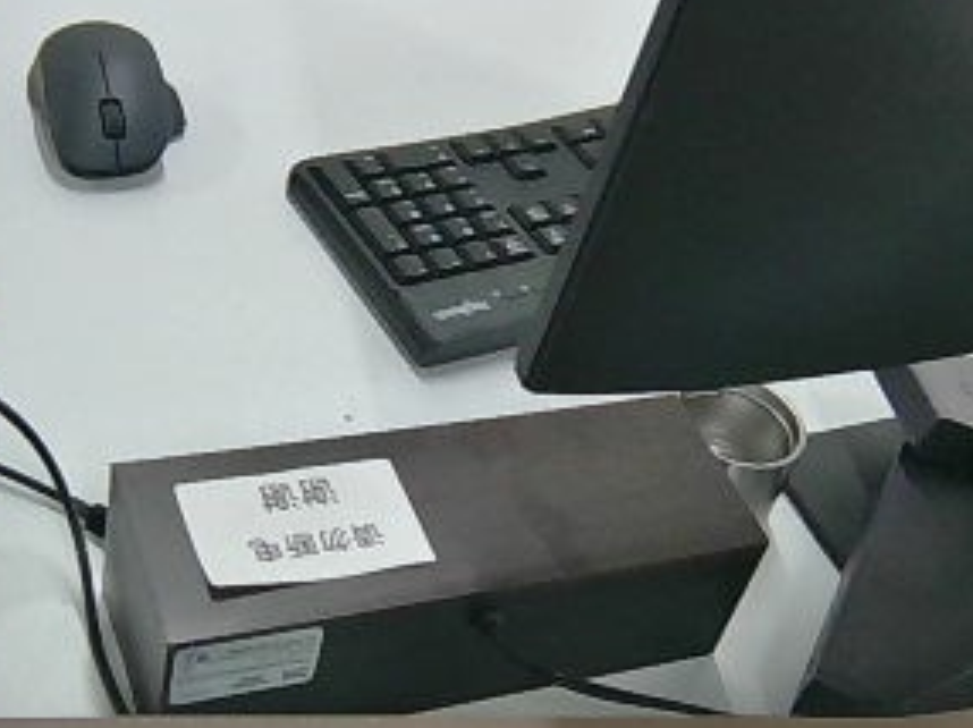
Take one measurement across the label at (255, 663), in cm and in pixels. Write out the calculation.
Actual size ≈ 4.9 cm
Edge pixels: (171, 679), (318, 652)
Size in the image = √((318 − 171)² + (679 − 652)²) = 149 px
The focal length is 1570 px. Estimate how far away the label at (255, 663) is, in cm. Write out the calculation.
Distance from the camera = focal length × actual size ÷ size in the image = 1570 × 4.9 ÷ 149 = 51.6 cm
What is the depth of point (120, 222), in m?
0.735
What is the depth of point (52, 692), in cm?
55.2
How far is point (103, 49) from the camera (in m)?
0.763
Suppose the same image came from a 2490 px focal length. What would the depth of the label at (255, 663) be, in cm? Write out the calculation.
Distance from the camera = focal length × actual size ÷ size in the image = 2490 × 4.9 ÷ 149 = 81.9 cm
